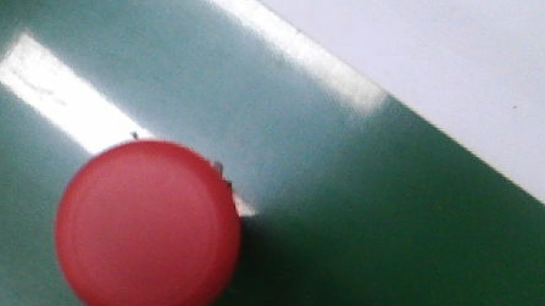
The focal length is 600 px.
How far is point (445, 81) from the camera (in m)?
0.254
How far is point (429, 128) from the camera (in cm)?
18.9
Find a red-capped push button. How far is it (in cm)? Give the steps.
Location: (145, 221)
Edge pixels: (55, 234), (239, 234)
Size in pixels = 239 - 55 = 184 px
Actual size ≈ 3.5 cm
Depth = focal length × actual size / size in pixels = 600 × 3.5 / 184 = 11.4 cm
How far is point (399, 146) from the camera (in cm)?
18.9
